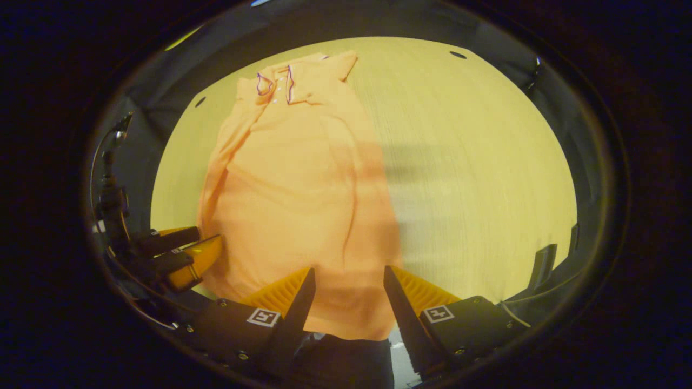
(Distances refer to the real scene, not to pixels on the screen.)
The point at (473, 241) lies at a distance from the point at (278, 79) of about 0.46m.
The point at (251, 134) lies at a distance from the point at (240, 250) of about 0.20m.
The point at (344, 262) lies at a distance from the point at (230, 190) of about 0.19m.
